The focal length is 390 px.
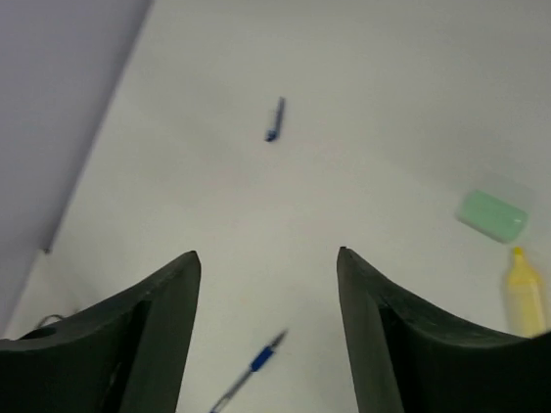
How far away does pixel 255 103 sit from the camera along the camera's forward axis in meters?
0.460

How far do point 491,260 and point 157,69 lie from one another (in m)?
0.543

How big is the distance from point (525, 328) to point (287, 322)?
0.202 meters

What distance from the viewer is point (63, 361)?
57 mm

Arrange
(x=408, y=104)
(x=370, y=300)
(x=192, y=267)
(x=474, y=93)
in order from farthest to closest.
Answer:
(x=408, y=104) > (x=474, y=93) > (x=192, y=267) > (x=370, y=300)

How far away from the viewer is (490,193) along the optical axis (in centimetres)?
28.7

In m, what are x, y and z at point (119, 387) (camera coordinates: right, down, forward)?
(-0.031, 0.036, 0.077)

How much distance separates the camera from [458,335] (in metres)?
0.068

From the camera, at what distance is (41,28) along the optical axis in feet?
1.845

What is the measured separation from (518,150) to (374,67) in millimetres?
153

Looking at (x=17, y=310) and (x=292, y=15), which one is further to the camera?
(x=17, y=310)

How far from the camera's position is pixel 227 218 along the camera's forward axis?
45.4 cm

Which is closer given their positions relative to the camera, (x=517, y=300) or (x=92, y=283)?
(x=517, y=300)

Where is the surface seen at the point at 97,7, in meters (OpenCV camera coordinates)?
(-0.273, -0.305, 0.591)

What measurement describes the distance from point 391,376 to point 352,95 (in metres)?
0.339

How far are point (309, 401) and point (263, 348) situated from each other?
6.8 cm

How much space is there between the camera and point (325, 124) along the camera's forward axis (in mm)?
392

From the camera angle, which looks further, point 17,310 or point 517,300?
point 17,310

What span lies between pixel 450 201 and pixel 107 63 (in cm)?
58.3

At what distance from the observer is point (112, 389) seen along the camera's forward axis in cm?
7.3

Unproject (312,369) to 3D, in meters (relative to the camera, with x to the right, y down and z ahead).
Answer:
(0.034, 0.149, 0.352)

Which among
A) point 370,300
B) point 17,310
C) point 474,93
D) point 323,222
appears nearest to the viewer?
point 370,300

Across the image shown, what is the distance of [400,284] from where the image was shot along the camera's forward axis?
31.7cm
